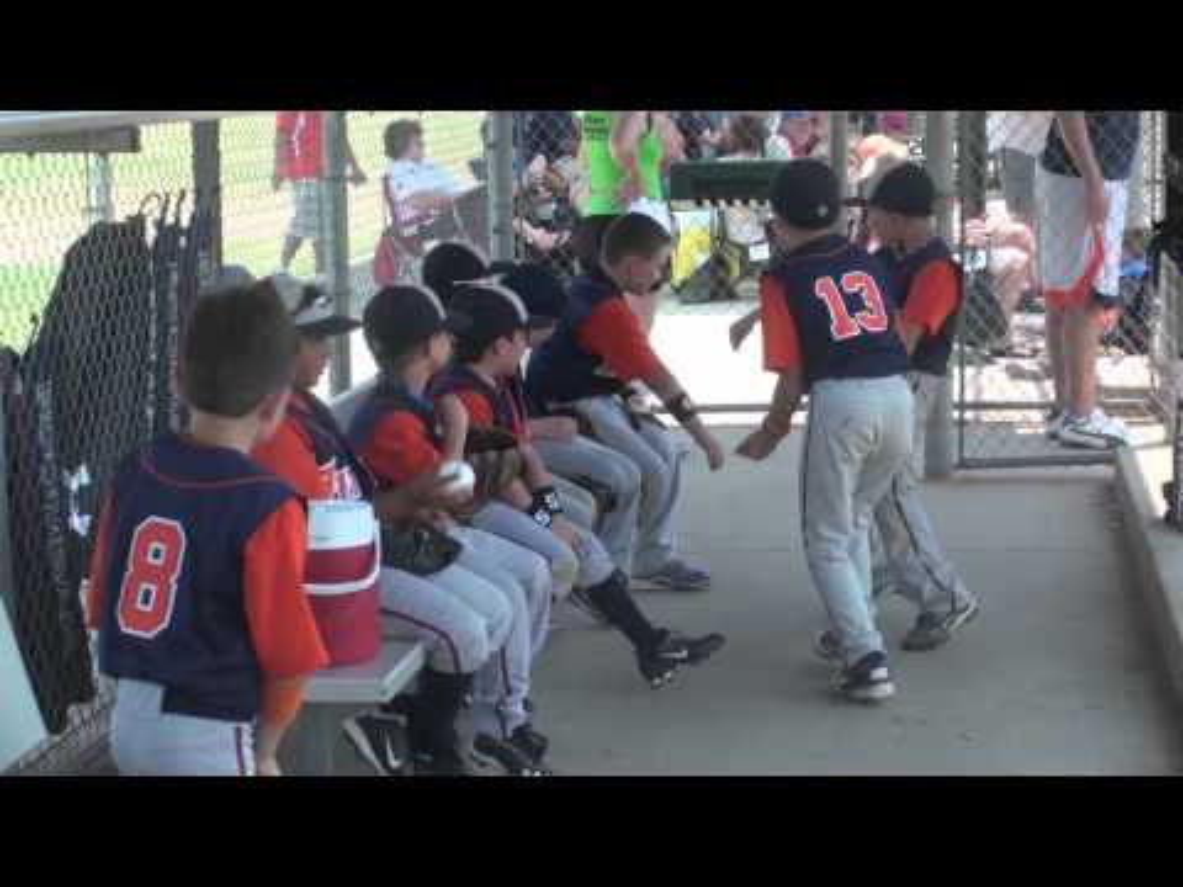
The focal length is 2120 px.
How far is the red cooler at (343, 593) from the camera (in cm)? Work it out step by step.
Edges: (342, 498), (344, 667)
Real span ≈ 35.1 cm
Span in pixels = √((344 − 342)² + (667 − 498)²) = 169 px
Distance from the camera = focal length × real span / span in pixels = 2120 × 35.1 / 169 = 440.3 cm
